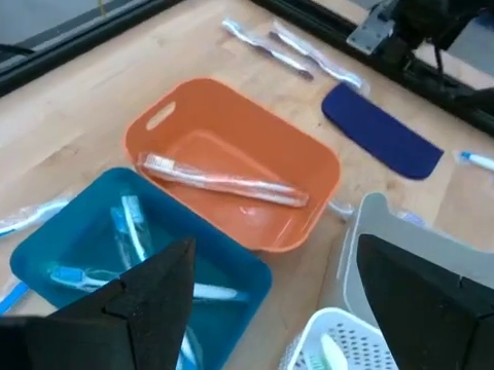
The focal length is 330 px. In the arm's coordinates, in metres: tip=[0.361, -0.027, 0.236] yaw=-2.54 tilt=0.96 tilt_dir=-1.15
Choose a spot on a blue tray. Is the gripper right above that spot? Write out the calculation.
Blue tray: at (73, 242)
Where the gripper would land: (197, 346)
Gap right in the picture ~ -0.123 m
Gap up in the picture ~ 0.087 m
Picture right, in the arm's axes = (cos(yaw), sin(yaw)) = (cos(-2.54), sin(-2.54)) = (-0.824, -0.566)
Picture up, in the arm's axes = (-sin(yaw), cos(yaw)) = (0.566, -0.824)
Move = gap right * picture right + gap up * picture up = -0.123 * (-0.824, -0.566) + 0.087 * (0.566, -0.824) = (0.151, -0.002) m
Target = tip + move = (0.361, -0.027) + (0.151, -0.002) = (0.512, -0.029) m
Distance to move = sqrt(0.151**2 + (-0.002)**2) = 0.151 m
Lined up (within 0.02 m)? 0.151 >= 0.02, so no
